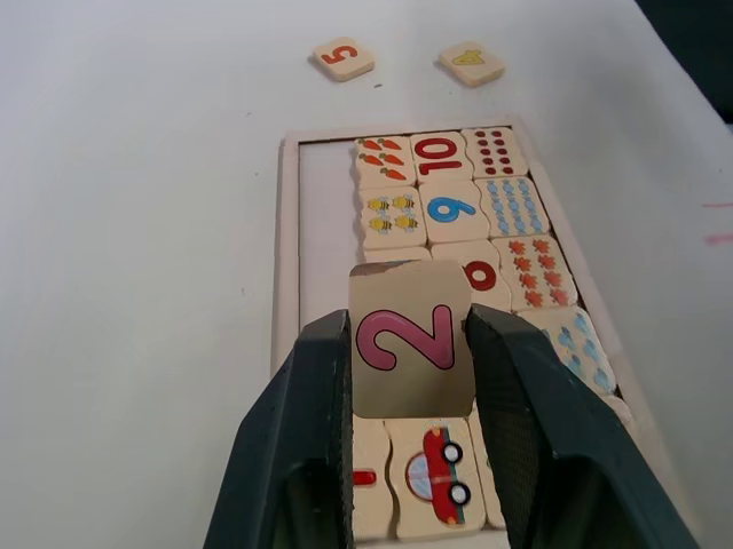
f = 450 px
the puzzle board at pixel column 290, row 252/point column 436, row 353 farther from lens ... the puzzle board at pixel column 290, row 252
